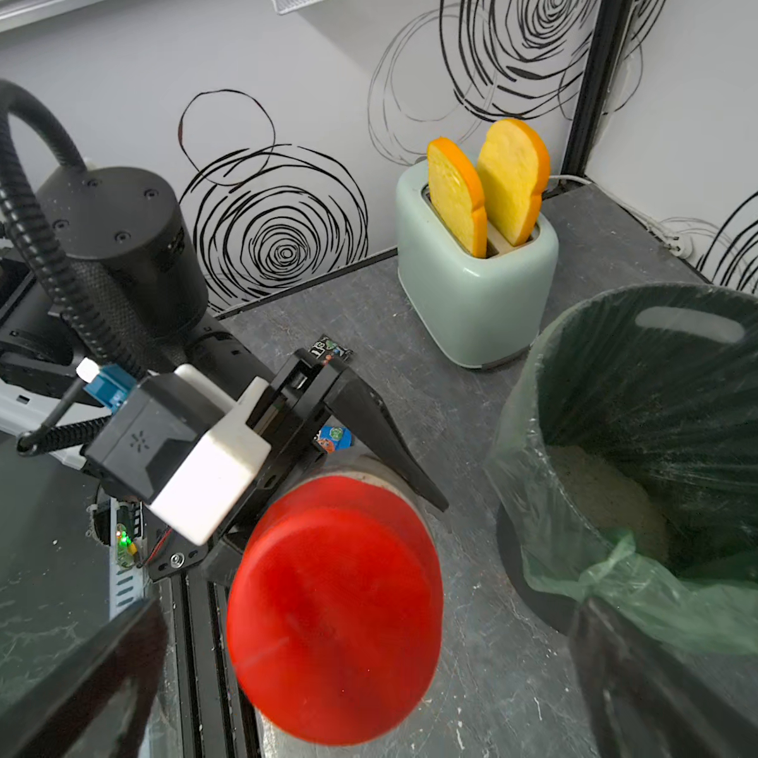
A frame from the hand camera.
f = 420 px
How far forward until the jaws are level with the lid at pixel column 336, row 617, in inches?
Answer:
0.2 in.
